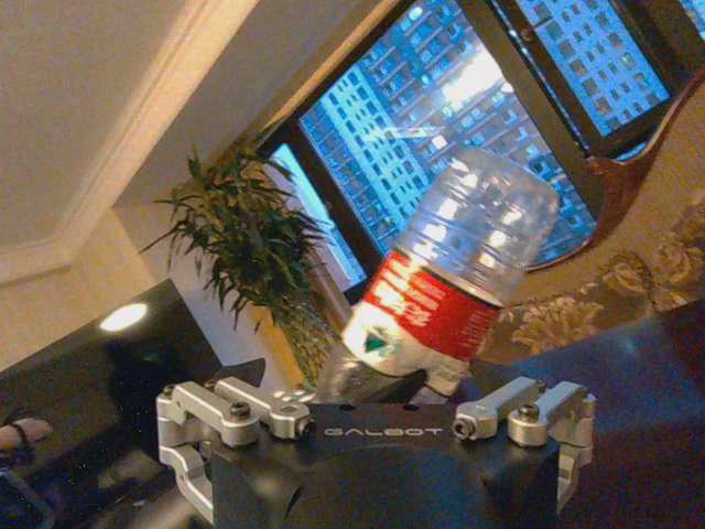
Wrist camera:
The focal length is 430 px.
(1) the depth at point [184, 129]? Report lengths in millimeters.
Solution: Point [184, 129] has a depth from the camera of 1983 millimeters.
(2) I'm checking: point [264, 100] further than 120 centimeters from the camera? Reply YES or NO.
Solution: YES
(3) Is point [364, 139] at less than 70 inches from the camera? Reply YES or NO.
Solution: NO
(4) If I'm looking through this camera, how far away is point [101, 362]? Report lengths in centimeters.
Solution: The distance from the camera to point [101, 362] is 206.5 centimeters.
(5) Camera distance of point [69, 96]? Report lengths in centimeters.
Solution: From the lens, point [69, 96] is about 162.1 centimeters away.
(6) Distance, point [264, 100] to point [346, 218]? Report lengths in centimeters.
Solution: The direct distance between point [264, 100] and point [346, 218] works out to 85.0 centimeters.
